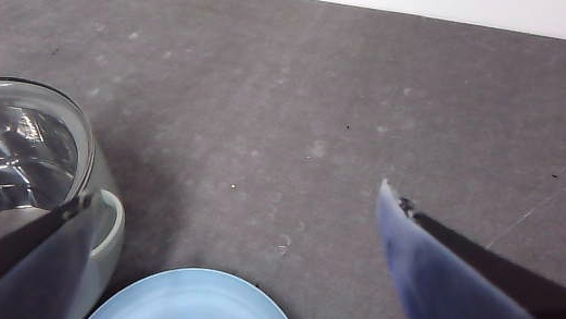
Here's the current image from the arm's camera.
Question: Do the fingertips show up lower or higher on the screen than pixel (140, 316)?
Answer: Higher

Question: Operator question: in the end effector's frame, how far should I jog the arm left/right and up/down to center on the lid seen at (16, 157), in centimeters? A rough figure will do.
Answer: 22 cm to the left, 15 cm down

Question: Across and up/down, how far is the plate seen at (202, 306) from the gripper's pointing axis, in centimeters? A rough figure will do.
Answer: 3 cm to the left, 25 cm down

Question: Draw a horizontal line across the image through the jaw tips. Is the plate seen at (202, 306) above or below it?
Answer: Below

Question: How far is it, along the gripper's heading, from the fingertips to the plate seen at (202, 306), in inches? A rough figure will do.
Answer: Approximately 9 in

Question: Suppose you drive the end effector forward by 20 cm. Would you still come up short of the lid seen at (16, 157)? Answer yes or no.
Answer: Yes

